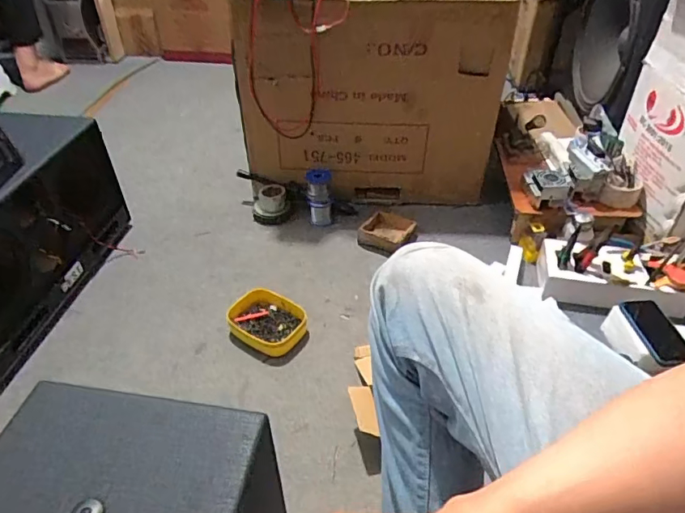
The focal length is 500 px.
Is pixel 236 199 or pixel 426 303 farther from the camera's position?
pixel 236 199

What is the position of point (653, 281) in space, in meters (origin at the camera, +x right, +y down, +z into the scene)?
(0.614, 0.050, 0.988)

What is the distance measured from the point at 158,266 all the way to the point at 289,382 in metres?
0.456

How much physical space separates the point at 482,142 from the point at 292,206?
19.95 inches

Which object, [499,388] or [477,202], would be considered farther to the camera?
[477,202]

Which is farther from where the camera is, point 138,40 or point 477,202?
point 138,40

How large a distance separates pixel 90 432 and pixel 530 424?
0.442 meters

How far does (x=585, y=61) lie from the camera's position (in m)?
1.446

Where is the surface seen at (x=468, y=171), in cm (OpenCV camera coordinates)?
(32.6, -21.9, 129.3)

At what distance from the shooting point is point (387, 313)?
1.680 ft

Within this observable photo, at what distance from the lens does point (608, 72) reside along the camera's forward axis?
1.466m

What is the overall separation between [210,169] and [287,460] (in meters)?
0.965

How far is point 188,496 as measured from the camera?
1.566 feet

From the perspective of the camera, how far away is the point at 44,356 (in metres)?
0.963

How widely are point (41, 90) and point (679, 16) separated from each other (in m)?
2.222

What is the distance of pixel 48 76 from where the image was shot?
206.6 cm

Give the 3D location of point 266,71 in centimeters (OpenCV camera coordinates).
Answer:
(-17.4, -42.6, 115.0)

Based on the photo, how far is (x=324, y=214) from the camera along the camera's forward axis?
1.258 m

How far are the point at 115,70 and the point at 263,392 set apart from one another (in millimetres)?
1901

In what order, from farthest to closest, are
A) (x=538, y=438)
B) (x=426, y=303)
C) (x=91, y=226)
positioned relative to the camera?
1. (x=91, y=226)
2. (x=426, y=303)
3. (x=538, y=438)

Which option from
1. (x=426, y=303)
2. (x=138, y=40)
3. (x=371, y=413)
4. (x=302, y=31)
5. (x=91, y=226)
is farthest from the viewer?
(x=138, y=40)

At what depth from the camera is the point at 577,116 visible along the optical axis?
63.74 inches

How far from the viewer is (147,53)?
87.76 inches
